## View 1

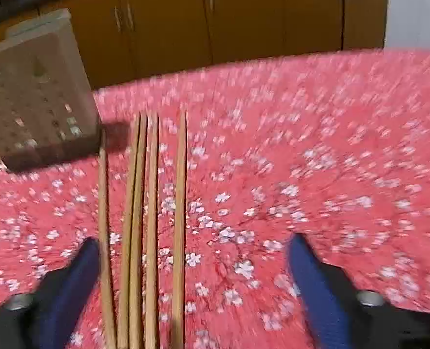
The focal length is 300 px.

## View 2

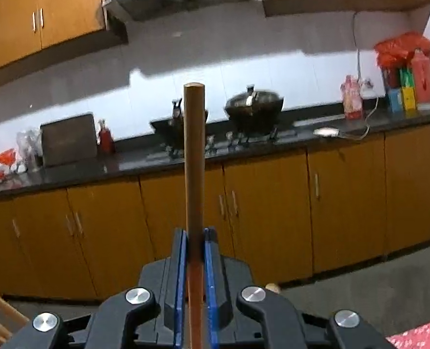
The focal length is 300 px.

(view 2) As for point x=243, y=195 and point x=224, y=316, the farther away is point x=243, y=195.
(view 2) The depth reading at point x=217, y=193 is 1350 millimeters.
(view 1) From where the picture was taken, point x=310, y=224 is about 216 millimeters away.
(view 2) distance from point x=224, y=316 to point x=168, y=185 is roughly 1283 millimeters
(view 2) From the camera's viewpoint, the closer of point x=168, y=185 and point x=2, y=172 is point x=168, y=185.
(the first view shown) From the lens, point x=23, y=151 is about 285 millimeters away.
